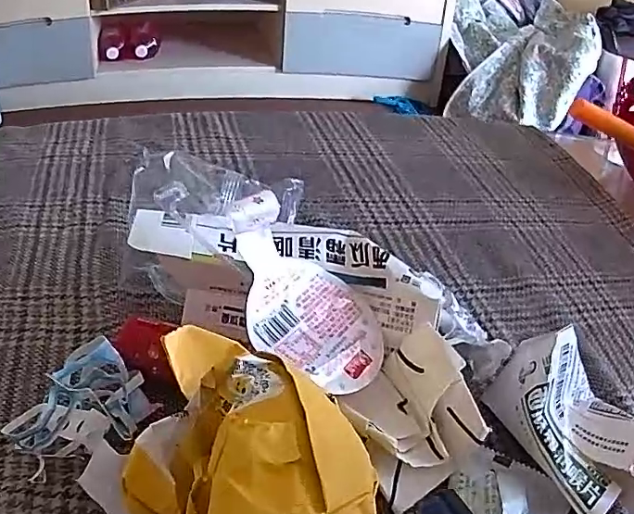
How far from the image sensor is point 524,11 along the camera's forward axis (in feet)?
5.44

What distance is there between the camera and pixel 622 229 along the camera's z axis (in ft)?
1.57

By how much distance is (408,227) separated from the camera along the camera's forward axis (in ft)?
1.38

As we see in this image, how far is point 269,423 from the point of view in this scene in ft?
0.54

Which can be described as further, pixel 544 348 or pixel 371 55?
pixel 371 55

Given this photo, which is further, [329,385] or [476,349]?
[476,349]

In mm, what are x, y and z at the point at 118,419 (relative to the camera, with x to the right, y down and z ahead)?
(-87, 71, 234)

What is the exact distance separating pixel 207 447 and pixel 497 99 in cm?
155.5

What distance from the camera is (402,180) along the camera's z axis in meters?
0.48

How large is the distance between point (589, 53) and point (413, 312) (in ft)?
5.06

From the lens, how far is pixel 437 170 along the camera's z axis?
1.640 feet

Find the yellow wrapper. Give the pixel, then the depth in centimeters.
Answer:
(254, 510), 13.9 centimeters

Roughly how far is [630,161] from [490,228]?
254mm

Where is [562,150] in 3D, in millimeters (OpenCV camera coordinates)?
(272, -121, 581)

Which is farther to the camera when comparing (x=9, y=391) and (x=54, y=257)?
(x=54, y=257)

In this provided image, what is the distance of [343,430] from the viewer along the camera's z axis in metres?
0.17

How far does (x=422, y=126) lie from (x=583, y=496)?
0.42 m

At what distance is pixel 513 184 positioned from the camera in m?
0.51
